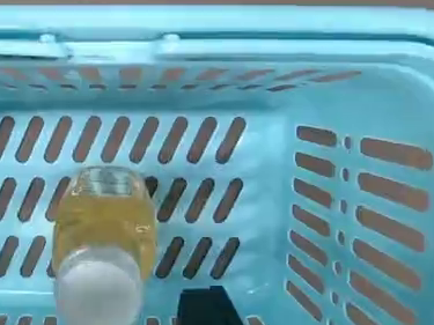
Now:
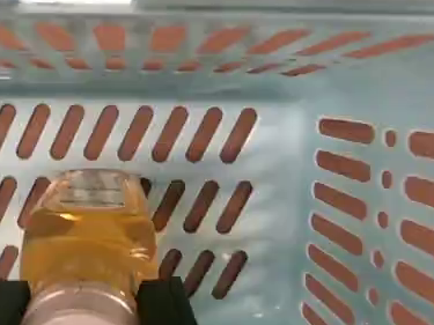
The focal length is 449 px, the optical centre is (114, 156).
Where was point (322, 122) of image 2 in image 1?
[299, 128]
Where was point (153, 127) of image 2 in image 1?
[158, 134]
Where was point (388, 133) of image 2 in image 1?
[346, 138]
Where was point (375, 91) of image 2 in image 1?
[336, 105]
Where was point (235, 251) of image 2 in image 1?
[229, 238]
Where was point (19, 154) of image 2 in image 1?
[46, 158]
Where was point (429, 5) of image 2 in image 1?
[348, 57]
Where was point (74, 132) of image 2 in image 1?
[92, 139]
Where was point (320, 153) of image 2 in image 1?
[297, 154]
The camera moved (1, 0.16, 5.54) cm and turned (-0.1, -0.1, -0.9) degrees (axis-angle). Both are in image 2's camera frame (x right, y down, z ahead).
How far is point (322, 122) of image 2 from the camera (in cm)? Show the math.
Match in image 1: (299, 128)
Lens distortion: small
Corrected for the turn = (299, 128) rotated by (0.1, 0.1, 0.9) degrees = (300, 130)
Disparity in x = 300 - 322 = -22 px
Pixels from centre = 300 - 114 = 186 px
Depth = (focal length * move right - pixels from centre * move ahead) / disparity = (449 * 1 - 186 * 5.54) / (-22) = (449 - 1030.44) / (-22) = -581.44 / (-22) = 26.4 cm
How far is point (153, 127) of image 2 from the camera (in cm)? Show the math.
Match in image 1: (158, 134)
Lens distortion: small
Corrected for the turn = (158, 134) rotated by (0.1, 0.1, 0.9) degrees = (159, 134)
Disparity in y = 134 - 127 = 7 px, too small to triangulate
Estimated depth ≈ 28.7 cm
